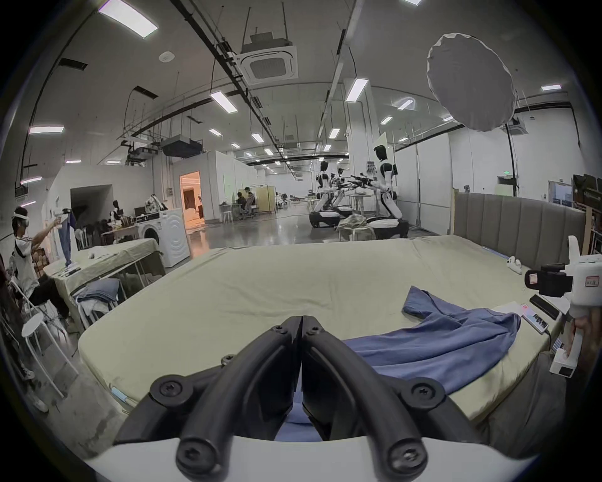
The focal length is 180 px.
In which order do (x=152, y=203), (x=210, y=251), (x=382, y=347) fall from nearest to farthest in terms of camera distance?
(x=382, y=347), (x=210, y=251), (x=152, y=203)

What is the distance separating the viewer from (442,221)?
2.424m

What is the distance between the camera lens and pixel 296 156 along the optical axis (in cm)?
800.0

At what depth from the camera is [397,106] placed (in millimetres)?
5644

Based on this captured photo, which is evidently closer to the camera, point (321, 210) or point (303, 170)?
point (321, 210)

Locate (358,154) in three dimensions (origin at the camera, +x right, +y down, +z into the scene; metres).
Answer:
(2.046, -3.098, 5.640)

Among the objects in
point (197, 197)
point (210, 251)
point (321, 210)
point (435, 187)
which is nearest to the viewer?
point (210, 251)

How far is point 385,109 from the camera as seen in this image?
608.2 cm

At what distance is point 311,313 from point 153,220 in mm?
2611

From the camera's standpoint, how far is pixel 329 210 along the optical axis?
4.337 meters

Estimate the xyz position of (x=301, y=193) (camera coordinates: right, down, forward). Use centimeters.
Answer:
(2.5, -225.0, 805.0)

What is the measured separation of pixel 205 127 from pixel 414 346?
10.074m

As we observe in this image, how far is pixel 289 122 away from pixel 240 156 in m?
3.026

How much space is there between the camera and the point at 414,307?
1.384 feet

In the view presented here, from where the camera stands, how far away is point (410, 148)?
2997 mm

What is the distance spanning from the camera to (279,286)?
65.1 centimetres

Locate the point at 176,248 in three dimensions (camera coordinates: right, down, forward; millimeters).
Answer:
(-1902, 102, 2294)

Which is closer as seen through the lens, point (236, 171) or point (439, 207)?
point (439, 207)

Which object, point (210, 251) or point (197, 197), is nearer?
point (210, 251)

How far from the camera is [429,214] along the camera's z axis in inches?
110.74

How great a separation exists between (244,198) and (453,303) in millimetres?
7478

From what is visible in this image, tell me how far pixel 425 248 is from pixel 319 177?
3.383 meters

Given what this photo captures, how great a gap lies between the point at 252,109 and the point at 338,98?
3.630m
